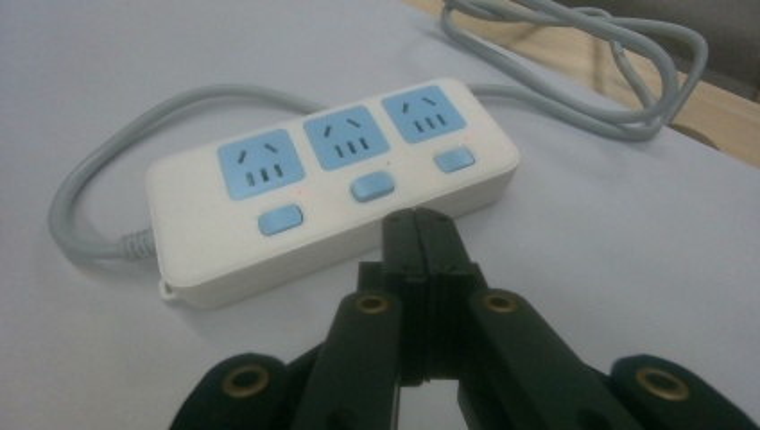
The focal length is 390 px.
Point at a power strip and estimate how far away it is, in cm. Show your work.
Position in the image: (332, 189)
Edges: (156, 242), (508, 136)
Size in pixels = sqrt((508 - 156)**2 + (242 - 136)**2) = 368 px
Actual size ~ 16.7 cm
Depth = focal length * actual size / size in pixels = 390 * 16.7 / 368 = 17.7 cm
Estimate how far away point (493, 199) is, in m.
0.203
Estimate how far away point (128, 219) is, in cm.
19.7
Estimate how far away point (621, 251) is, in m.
0.196
